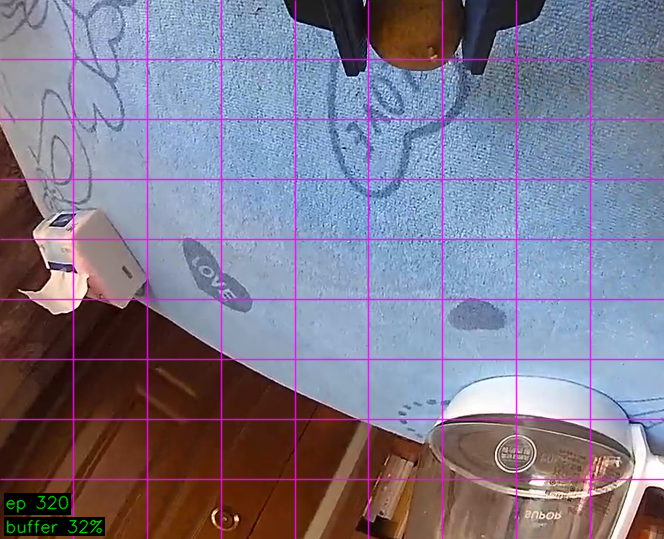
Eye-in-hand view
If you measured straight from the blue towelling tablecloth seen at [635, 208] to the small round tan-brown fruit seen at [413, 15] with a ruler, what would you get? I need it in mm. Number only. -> 118
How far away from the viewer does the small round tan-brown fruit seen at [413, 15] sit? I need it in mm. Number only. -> 98
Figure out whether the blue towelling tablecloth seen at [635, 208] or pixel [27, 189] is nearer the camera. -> blue towelling tablecloth seen at [635, 208]
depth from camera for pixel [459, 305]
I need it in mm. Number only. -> 243
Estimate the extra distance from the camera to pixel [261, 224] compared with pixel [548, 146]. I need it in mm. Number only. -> 126
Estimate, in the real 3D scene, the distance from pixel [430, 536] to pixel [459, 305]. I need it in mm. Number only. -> 159
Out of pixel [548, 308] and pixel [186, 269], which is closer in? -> pixel [548, 308]
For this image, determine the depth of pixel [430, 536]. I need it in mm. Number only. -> 262
